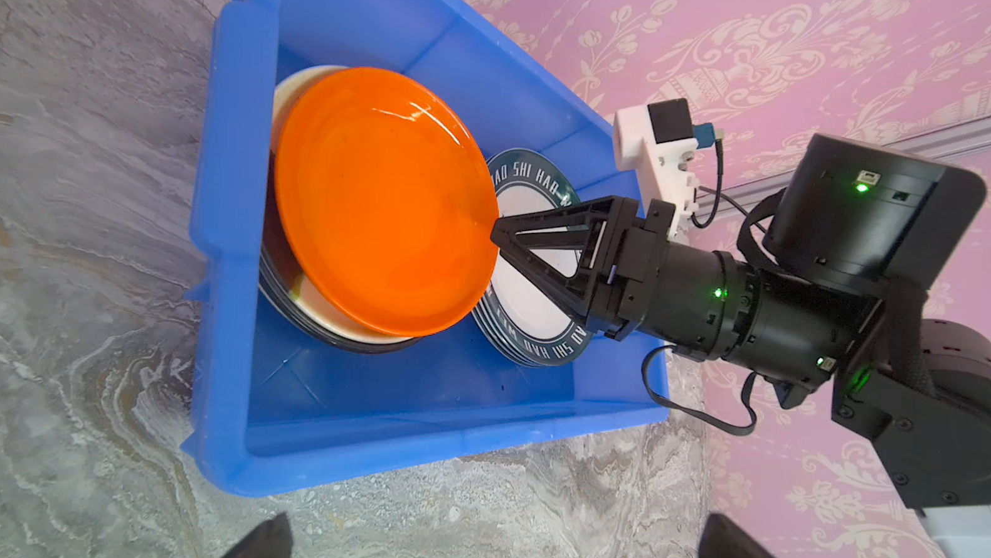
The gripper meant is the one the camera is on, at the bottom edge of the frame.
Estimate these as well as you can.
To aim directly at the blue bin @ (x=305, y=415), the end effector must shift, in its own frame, down.
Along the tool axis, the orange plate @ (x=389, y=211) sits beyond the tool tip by 19.0 cm.
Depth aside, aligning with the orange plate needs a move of 6.1 cm to the left and 1.6 cm up.
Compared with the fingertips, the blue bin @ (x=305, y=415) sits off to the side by 10.7 cm to the left.
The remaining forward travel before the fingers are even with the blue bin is 12.9 cm.
